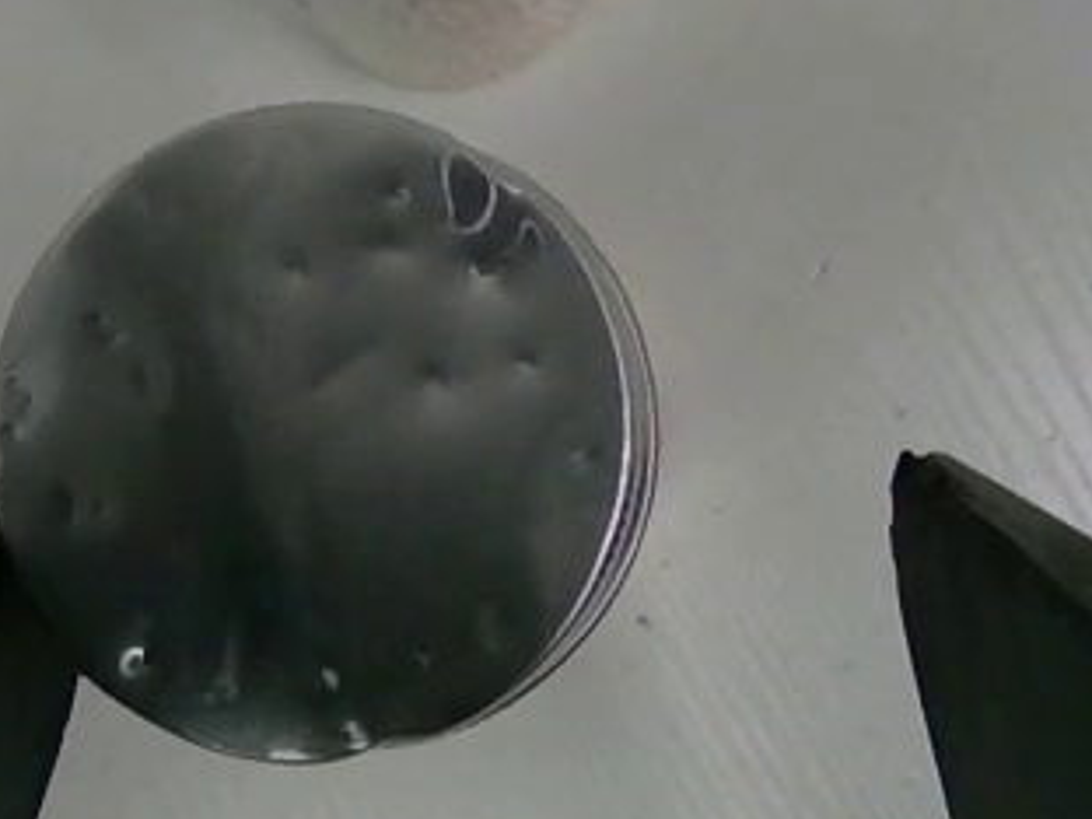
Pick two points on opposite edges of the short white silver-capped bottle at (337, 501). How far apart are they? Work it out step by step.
Actual span ≈ 5.5 cm
Endpoints: (240, 113), (397, 741)
Span in pixels = √((397 - 240)² + (741 - 113)²) = 647 px
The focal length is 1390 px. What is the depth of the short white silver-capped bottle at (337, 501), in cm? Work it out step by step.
Distance = focal length × actual span / span in pixels = 1390 × 5.5 / 647 = 11.8 cm
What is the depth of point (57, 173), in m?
0.278
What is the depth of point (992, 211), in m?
0.259
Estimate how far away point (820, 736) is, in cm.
25.3
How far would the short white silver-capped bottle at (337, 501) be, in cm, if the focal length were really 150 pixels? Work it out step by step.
Distance = focal length × actual span / span in pixels = 150 × 5.5 / 647 = 1.3 cm
